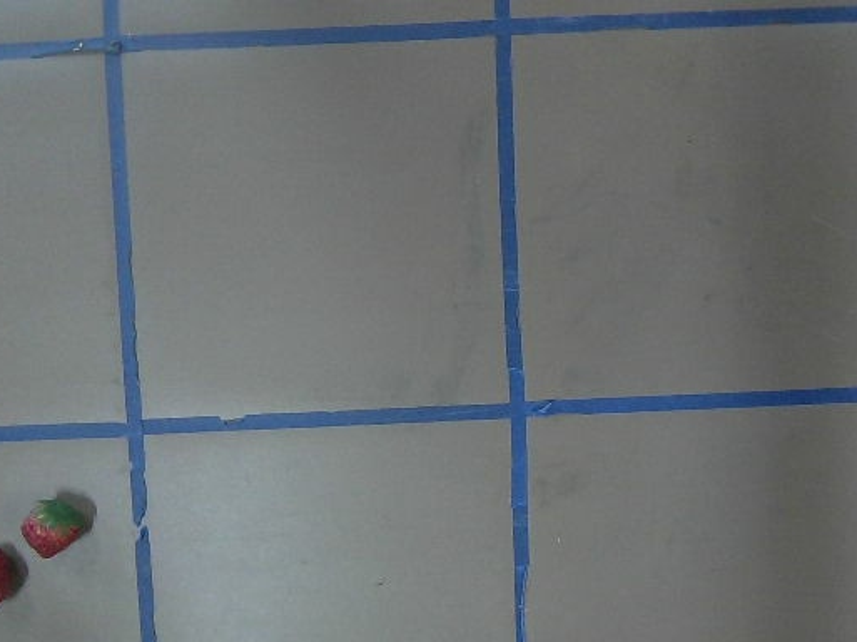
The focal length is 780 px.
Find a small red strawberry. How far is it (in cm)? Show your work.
Pixel: (54, 525)
Edge pixels: (32, 510), (71, 542)
Size in the image = √((71 − 32)² + (542 − 510)²) = 50 px
True size ≈ 3.0 cm
Distance = focal length × true size / size in the image = 780 × 3.0 / 50 = 46.8 cm
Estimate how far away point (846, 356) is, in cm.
49.4
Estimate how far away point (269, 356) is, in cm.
49.0
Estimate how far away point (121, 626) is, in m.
0.500
